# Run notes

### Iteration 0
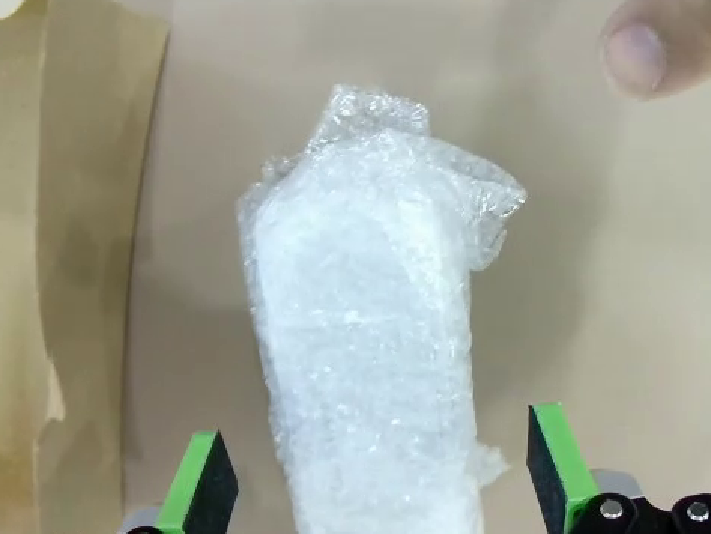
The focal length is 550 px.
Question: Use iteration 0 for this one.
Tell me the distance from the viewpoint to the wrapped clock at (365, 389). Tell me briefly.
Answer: It's roughly 13.7 cm from the lens.


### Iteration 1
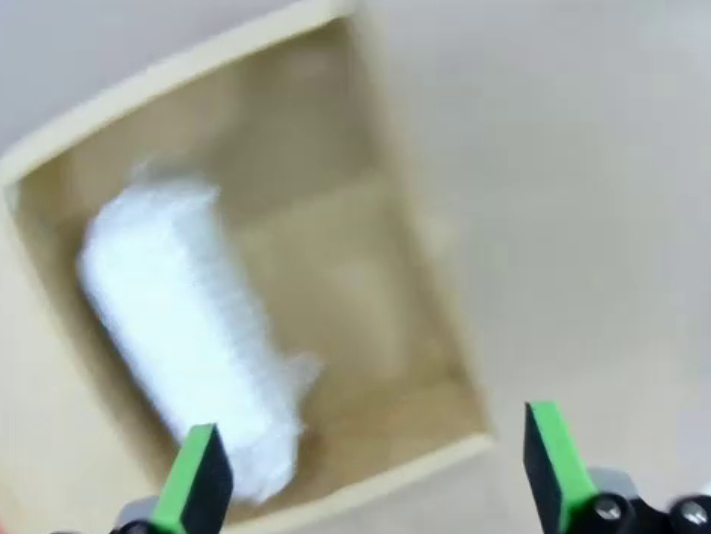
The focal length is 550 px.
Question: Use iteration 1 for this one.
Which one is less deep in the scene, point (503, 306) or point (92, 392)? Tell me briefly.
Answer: Pretty sure it's point (92, 392).

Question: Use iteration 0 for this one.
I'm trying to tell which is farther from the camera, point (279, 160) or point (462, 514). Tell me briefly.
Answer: The farther one is point (279, 160).


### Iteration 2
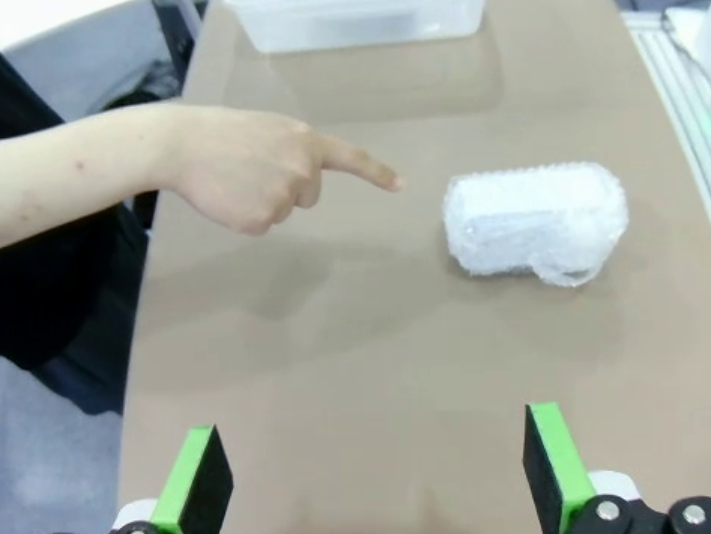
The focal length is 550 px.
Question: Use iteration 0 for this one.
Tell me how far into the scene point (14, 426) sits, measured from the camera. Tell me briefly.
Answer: 23.5 cm from the camera.

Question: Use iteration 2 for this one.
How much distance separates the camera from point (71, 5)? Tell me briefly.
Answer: I'd say 86.1 cm.

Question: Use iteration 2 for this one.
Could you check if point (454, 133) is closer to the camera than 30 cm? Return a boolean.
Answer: false

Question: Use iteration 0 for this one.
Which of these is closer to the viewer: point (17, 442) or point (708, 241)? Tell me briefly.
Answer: Point (708, 241) is in front.

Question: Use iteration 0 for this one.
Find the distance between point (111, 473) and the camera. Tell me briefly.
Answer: About 22.9 cm.

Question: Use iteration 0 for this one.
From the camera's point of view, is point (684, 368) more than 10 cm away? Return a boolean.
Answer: true

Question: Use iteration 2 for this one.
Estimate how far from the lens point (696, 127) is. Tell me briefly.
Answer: Roughly 70.2 cm from the viewpoint.

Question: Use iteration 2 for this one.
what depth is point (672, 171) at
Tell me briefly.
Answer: It's about 52.0 cm away.

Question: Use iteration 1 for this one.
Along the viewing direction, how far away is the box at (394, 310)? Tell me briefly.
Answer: I'd estimate 34.7 cm.

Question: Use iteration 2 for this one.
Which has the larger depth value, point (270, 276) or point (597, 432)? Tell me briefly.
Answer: Probably point (270, 276).

